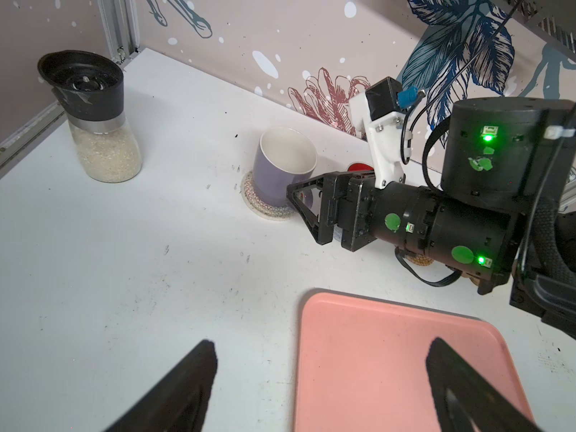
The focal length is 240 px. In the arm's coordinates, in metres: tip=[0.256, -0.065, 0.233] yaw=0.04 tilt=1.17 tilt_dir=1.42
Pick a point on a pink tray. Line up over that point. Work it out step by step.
Pink tray: pixel (379, 374)
Where the gripper would land: (236, 388)
Error right in the picture ≈ 0.182 m
Error up in the picture ≈ 0.018 m
Picture right, in the arm's axes = (cos(yaw), sin(yaw)) = (cos(0.04), sin(0.04)) = (0.999, 0.040)
Picture up, in the arm's axes = (-sin(yaw), cos(yaw)) = (-0.040, 0.999)
Move = error right × picture right + error up × picture up = 0.182 × (0.999, 0.040) + 0.018 × (-0.040, 0.999) = (0.181, 0.025) m
New position = tip + move = (0.256, -0.065) + (0.181, 0.025) = (0.437, -0.040) m
Distance to move = √(0.181² + 0.025²) = 0.183 m
Lined up already (within 0.02 m)? 0.183 ≥ 0.02, so no
